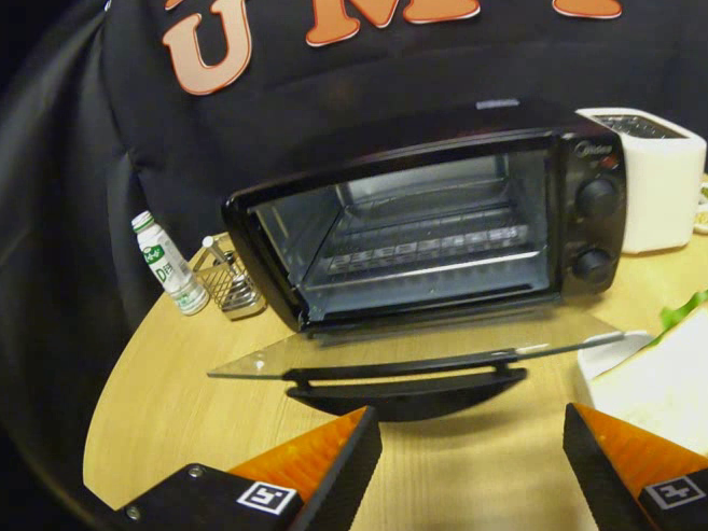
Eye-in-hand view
Checking the black toaster oven near (457, 219) against pixel (591, 270), the farther from the camera turns out to be the black toaster oven near (457, 219).
From the viewpoint of this photo, the round wooden table near (468, 515) is 7.0 inches away.
From the lens, pixel (654, 251) is about 12.3 inches away.
In terms of distance to the camera, between pixel (302, 500) and the white bread slice near (692, 380) the larger belongs to the white bread slice near (692, 380).
From the lens, pixel (668, 233) is about 11.1 inches away.
The distance from the camera to pixel (368, 305) is 14.3 inches.
